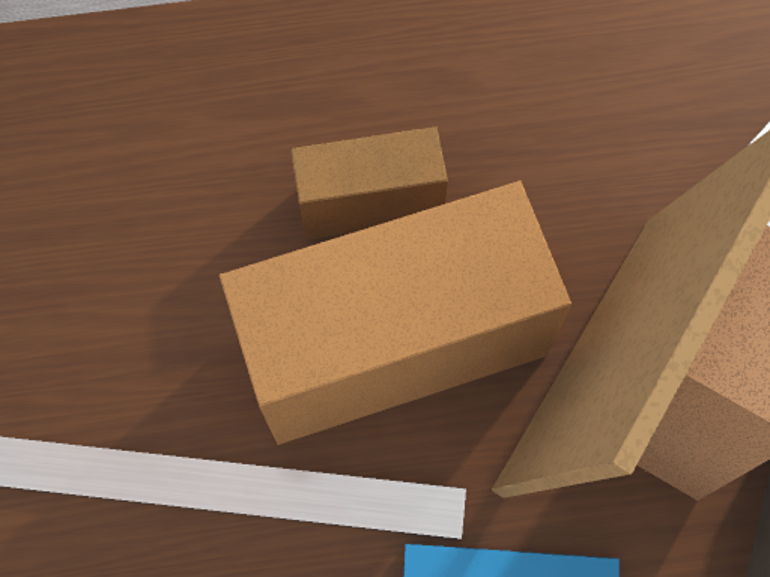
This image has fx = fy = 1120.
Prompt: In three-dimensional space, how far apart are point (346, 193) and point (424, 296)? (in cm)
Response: 8.5

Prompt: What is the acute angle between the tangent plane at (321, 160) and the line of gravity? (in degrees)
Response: 90

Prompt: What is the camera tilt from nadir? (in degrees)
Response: 19

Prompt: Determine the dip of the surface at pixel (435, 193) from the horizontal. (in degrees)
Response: 90

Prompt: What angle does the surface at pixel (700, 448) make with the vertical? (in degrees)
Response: 0

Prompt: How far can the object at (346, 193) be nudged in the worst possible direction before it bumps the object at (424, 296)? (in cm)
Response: 2.6

